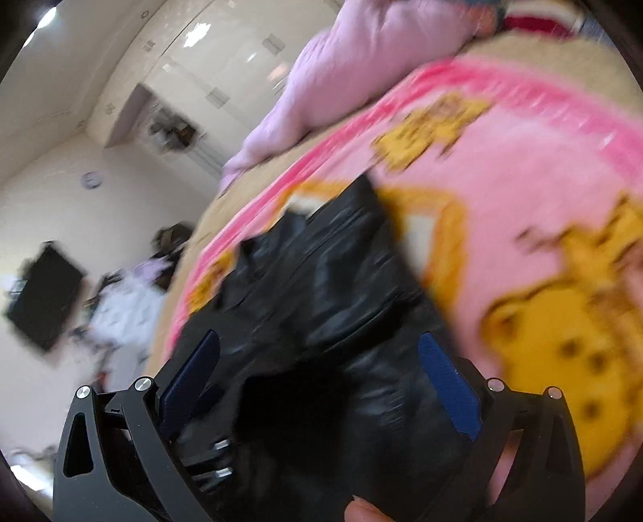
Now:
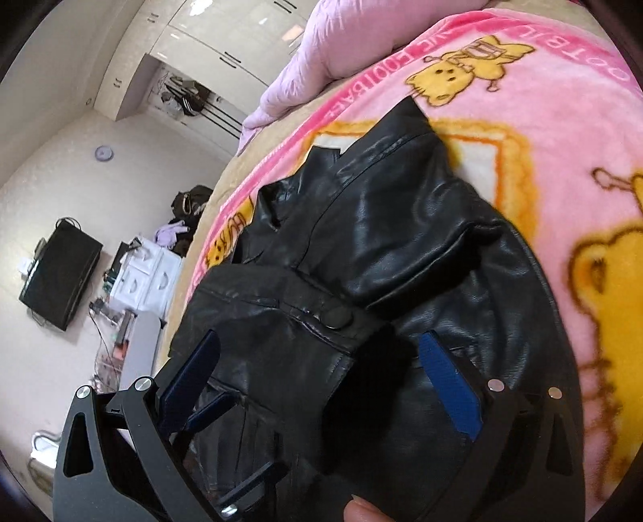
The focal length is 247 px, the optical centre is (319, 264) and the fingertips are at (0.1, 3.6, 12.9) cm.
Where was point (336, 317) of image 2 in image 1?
[299, 359]
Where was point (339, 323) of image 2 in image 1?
[302, 363]
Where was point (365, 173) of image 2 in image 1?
[327, 242]
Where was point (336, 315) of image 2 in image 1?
[299, 358]
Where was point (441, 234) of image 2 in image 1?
[376, 300]
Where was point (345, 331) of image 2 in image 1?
[307, 369]
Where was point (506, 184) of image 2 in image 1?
[440, 251]
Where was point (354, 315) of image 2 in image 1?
[312, 358]
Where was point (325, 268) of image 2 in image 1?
[291, 322]
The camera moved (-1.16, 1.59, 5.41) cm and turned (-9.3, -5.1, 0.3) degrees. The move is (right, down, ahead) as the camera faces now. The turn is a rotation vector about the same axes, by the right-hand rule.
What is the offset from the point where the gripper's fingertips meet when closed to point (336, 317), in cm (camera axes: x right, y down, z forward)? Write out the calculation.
Match in image 1: (299, 359)
Lens distortion: too large to triangulate
Estimated depth ≈ 14.3 cm
Right of the camera = (x - centre x) · depth / focal length = (336 - 319) · 14.3 / 247 = 1.0 cm
Down from the camera = (y - centre y) · depth / focal length = (317 - 264) · 14.3 / 247 = 3.1 cm
Offset = (right, down, depth) - fingertips = (1.0, 3.1, 14.3) - (0.1, 3.6, 12.9) = (0.9, -0.5, 1.4) cm
Between the fingers? maybe
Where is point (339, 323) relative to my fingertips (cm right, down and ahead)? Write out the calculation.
Match in image 1: (302, 363)
Lens distortion: too large to triangulate
Estimated depth ≈ 13.8 cm
Right of the camera = (x - centre x) · depth / focal length = (339 - 319) · 13.8 / 247 = 1.1 cm
Down from the camera = (y - centre y) · depth / focal length = (323 - 264) · 13.8 / 247 = 3.3 cm
Offset = (right, down, depth) - fingertips = (1.1, 3.3, 13.8) - (0.1, 3.6, 12.9) = (1.0, -0.3, 0.9) cm
Between the fingers? maybe
